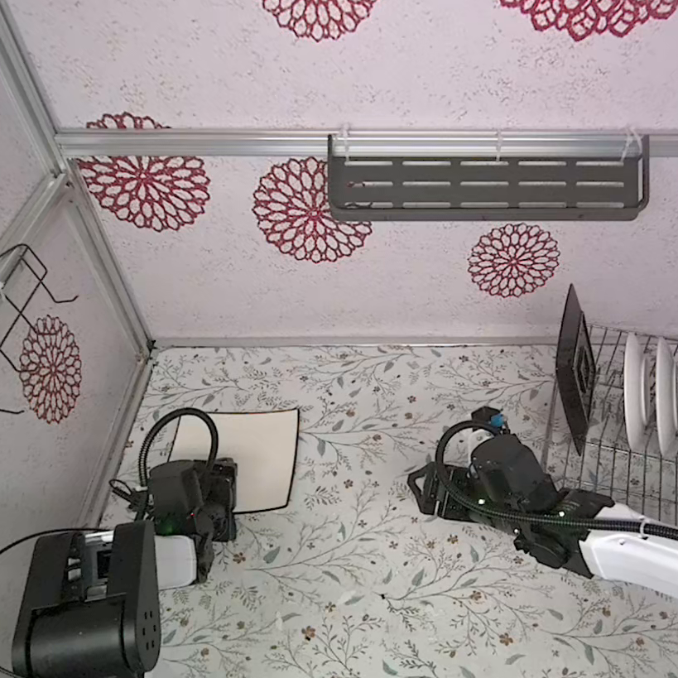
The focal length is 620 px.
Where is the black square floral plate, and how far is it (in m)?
(575, 364), 0.929 m
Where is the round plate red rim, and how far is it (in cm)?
(667, 372), 98.2 cm
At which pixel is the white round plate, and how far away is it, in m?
(636, 369), 0.982 m
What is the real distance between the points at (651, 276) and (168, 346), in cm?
96.0
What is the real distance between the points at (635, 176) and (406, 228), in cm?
38.4
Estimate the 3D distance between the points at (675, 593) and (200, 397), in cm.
88.8
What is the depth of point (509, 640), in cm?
87.1
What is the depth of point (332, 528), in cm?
97.7
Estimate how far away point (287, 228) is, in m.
1.078
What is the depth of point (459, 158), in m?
0.945
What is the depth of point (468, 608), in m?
0.898
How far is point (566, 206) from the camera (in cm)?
95.4
